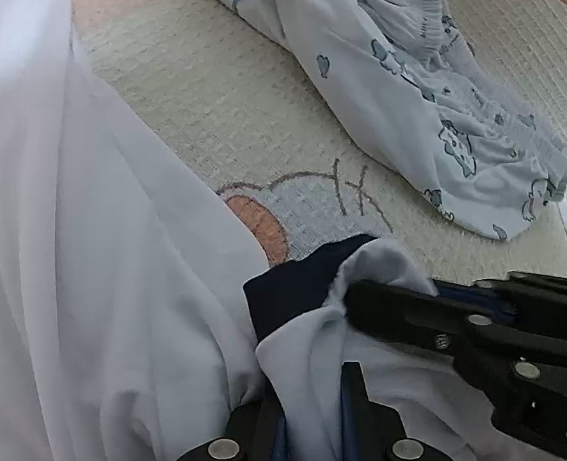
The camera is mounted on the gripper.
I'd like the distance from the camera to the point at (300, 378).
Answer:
Maybe 9.8 cm.
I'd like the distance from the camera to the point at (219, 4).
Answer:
Maybe 19.0 cm.
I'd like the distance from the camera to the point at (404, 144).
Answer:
Maybe 18.2 cm.
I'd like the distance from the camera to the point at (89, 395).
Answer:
Maybe 10.0 cm.
